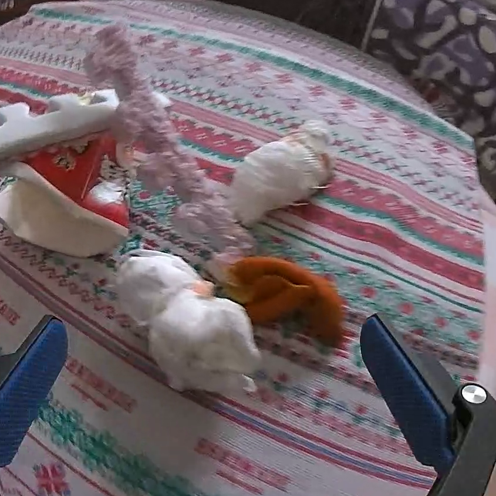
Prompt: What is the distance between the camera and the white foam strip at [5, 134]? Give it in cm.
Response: 12.7 cm.

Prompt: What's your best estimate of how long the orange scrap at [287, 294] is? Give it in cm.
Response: 5.6 cm.

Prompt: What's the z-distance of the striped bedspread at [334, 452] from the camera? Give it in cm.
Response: 12.1 cm.

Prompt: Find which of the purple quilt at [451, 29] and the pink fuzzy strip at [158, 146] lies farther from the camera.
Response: The purple quilt.

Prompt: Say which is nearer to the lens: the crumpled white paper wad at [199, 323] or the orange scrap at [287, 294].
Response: The crumpled white paper wad.

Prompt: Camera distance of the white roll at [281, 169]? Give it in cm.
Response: 18.6 cm.

